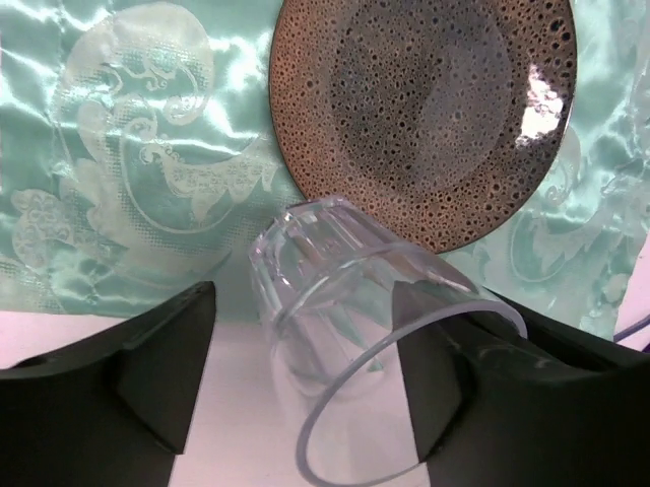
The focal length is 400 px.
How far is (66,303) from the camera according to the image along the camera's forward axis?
278 millimetres

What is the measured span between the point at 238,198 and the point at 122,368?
0.214m

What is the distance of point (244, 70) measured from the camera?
26.2cm

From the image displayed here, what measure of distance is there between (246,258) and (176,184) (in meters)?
0.073

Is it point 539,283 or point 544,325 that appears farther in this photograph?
point 539,283

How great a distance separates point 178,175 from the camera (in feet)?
0.888

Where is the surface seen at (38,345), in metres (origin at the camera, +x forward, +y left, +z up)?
(0.282, 0.200, -0.070)

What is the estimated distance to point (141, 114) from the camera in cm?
25.5

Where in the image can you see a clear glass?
(335,294)

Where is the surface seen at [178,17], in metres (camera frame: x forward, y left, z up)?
(0.245, 0.086, 0.142)

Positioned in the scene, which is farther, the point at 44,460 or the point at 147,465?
the point at 147,465

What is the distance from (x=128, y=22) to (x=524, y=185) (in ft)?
1.026

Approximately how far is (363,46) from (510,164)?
0.156 m

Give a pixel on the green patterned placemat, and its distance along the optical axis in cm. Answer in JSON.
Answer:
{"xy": [123, 151], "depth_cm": 25.8}

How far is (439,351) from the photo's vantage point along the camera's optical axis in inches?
3.75

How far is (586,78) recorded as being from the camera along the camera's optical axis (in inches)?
13.23

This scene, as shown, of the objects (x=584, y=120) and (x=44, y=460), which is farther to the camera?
(x=584, y=120)

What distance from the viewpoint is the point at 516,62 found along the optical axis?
1.013ft

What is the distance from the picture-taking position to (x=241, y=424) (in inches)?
13.58

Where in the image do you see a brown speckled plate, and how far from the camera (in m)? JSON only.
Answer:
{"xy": [421, 112], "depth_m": 0.300}
